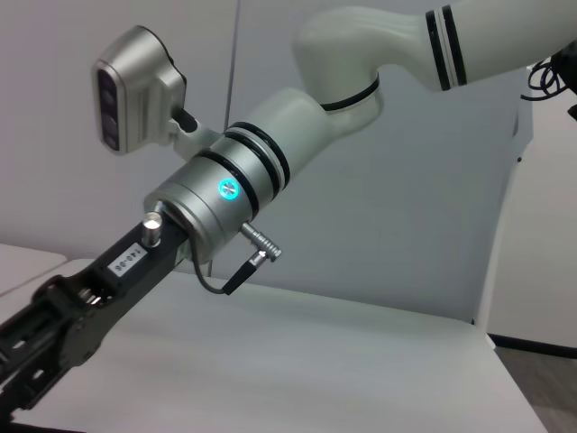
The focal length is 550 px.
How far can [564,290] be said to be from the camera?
2.34m

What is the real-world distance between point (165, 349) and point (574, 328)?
2300mm

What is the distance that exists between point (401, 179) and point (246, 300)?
0.27 meters

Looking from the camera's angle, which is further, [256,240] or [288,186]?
[288,186]

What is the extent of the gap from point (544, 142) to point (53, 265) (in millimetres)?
2017

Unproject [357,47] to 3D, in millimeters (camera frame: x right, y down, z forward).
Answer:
(57, -131, 420)

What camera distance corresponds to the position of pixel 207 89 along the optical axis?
2.525 ft

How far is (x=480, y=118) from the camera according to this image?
0.74 m

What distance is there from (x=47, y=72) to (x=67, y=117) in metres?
0.07

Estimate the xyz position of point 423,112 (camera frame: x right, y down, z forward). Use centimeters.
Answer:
(19.1, -14.6, 74.9)

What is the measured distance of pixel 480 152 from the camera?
75.4 centimetres

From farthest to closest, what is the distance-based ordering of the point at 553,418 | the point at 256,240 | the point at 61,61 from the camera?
the point at 553,418 > the point at 61,61 > the point at 256,240

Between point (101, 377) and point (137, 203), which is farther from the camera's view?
point (137, 203)

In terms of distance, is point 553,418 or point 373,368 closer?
point 373,368

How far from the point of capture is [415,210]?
0.78m

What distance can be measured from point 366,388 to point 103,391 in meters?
0.24

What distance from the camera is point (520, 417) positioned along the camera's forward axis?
522 millimetres

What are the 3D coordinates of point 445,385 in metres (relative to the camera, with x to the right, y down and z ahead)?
(0.167, 0.170, 0.567)

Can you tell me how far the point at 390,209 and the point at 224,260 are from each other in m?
0.26

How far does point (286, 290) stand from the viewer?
806 millimetres

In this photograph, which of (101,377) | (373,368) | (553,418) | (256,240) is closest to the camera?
(256,240)

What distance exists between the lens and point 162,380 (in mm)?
502

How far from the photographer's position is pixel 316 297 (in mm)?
789
